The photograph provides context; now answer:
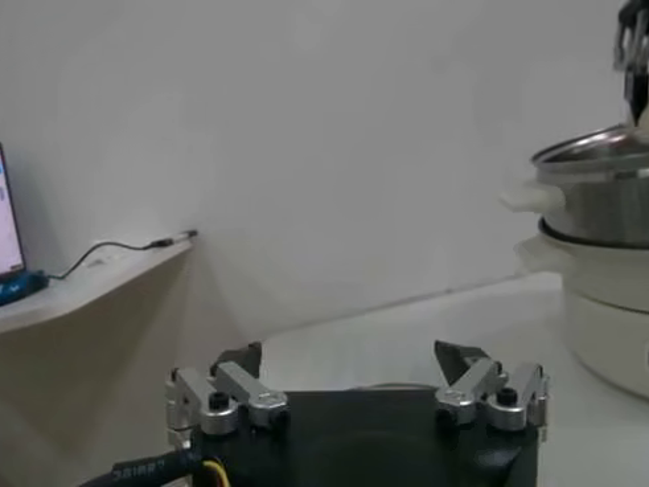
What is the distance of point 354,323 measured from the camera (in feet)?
2.392

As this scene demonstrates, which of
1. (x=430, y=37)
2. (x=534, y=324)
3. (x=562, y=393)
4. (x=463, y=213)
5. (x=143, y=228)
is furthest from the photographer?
(x=143, y=228)

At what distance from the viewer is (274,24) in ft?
2.292

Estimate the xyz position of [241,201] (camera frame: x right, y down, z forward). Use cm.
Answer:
(-14.7, -7.3, 77.0)

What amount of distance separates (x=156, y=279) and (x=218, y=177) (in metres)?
0.233

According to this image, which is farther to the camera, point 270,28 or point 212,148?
point 212,148

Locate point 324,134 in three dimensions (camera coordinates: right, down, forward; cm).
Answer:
(0.0, -18.1, 72.6)

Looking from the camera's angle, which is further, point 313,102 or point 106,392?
point 106,392

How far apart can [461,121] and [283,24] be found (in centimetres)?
32.5

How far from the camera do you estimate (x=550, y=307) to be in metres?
0.594

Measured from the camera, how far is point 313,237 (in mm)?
766

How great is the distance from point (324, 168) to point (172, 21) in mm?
349

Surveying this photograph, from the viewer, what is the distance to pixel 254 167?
2.473ft

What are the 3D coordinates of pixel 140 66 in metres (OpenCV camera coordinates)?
(-0.315, -0.302, 0.744)

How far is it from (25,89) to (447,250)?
80.6cm

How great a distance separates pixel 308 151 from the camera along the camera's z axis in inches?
28.94

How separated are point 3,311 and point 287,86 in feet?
1.683

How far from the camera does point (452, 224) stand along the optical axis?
729 mm

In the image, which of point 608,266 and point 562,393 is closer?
point 608,266

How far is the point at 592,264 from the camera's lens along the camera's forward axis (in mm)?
374

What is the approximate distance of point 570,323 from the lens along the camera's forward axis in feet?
1.462

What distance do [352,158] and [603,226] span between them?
43.7cm

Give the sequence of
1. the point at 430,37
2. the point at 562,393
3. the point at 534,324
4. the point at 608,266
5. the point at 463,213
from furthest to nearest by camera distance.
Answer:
the point at 463,213 > the point at 430,37 > the point at 534,324 > the point at 562,393 > the point at 608,266
